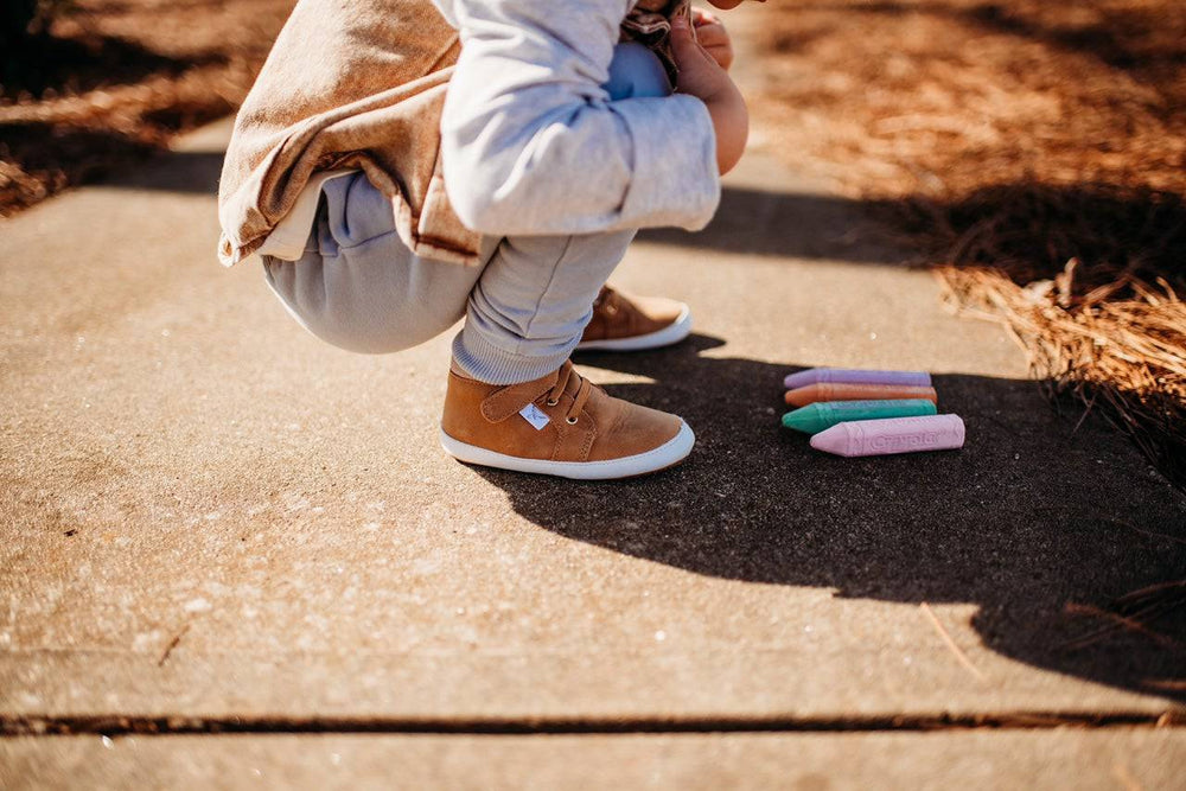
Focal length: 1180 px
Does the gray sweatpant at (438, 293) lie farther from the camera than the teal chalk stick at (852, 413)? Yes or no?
No

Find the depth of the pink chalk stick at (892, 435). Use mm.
Maybe 716 mm.

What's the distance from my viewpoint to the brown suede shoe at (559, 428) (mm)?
692 mm.

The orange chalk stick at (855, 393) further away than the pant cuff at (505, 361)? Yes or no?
Yes

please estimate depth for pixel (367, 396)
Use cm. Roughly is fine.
Approximately 78 cm.

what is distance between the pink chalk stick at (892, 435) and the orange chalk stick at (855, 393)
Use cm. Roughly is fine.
5 cm or so.

